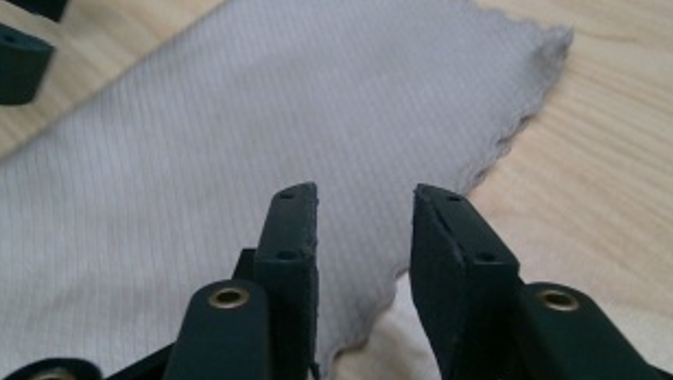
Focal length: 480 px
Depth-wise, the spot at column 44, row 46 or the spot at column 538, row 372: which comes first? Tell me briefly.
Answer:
Going with the spot at column 538, row 372.
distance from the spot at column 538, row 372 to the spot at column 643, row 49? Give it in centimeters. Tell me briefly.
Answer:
17.0 cm or so.
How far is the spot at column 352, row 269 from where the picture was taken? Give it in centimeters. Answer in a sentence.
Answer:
The depth is 13.3 cm.
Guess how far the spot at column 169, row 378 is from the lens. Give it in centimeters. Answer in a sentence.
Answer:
It's roughly 5.3 cm from the lens.
